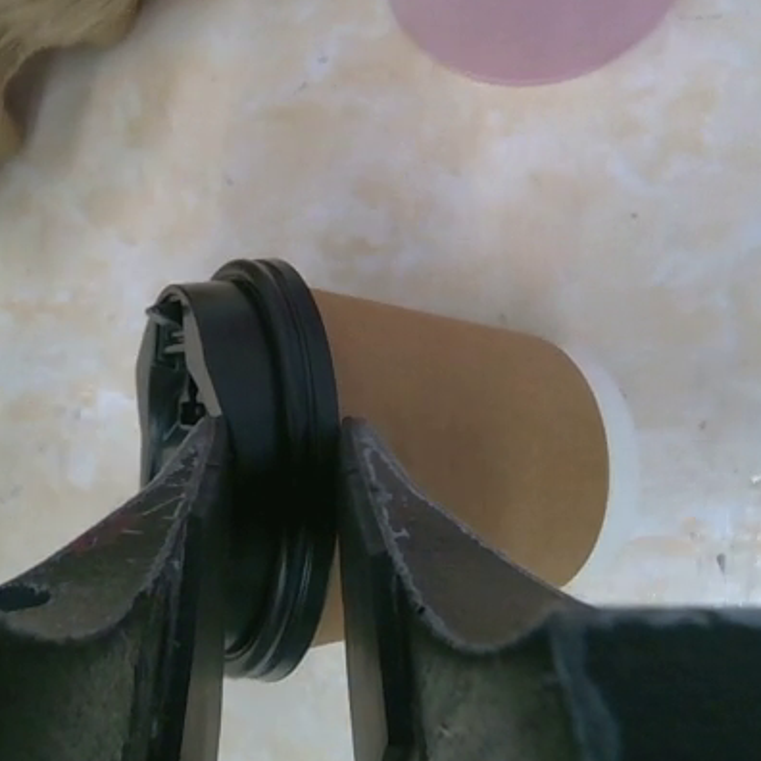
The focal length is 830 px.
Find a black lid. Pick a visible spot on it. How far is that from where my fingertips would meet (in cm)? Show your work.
Where the fingertips would meet: at (289, 437), depth ≈ 14.9 cm
Black lid: at (235, 364), depth ≈ 15.1 cm
Ahead = object depth − fingertip depth = 15.1 − 14.9 = 0.2 cm
Right of the fingertips ≈ -1.0 cm
Down from the fingertips ≈ -1.3 cm
Total distance = √(ahead² + right² + down²) = √(0.2² + (-1.0)² + (-1.3)²) = 1.7 cm
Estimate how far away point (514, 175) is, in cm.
28.3
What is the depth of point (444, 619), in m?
0.065
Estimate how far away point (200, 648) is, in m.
0.090
